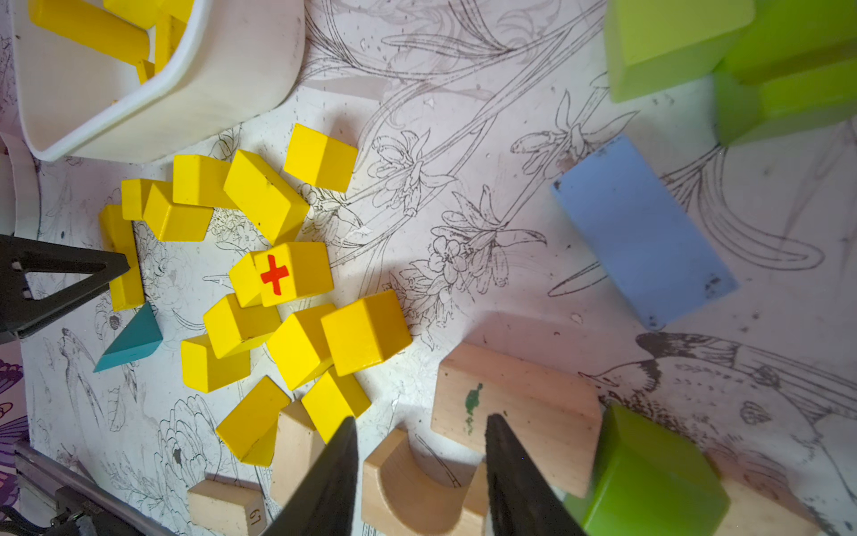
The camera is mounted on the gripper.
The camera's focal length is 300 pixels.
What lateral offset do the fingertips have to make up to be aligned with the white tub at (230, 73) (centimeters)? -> Just about 9.9 cm left.
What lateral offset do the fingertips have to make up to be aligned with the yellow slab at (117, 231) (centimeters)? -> Just about 28.2 cm left.
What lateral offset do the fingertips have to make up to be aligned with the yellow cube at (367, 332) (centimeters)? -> Just about 2.6 cm left.
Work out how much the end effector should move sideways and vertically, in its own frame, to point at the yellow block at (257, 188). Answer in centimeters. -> Move the gripper 10.5 cm left and 4.2 cm up.
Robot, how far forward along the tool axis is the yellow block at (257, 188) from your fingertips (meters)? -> 0.126 m along the approach axis.
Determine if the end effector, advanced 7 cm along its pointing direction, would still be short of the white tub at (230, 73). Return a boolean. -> true
